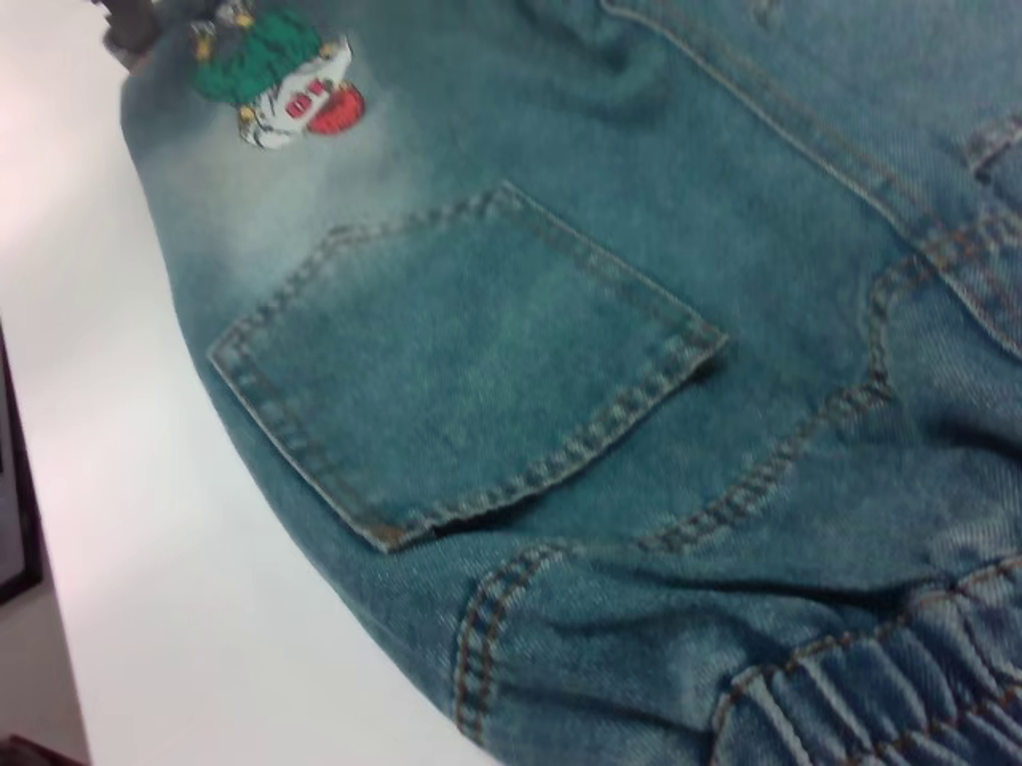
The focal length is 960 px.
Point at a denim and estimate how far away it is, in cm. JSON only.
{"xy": [609, 358], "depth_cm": 28.6}
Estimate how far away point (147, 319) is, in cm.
37.7
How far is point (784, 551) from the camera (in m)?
0.23
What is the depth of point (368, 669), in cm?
26.4
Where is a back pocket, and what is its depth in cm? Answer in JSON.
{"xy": [455, 355], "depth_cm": 30.5}
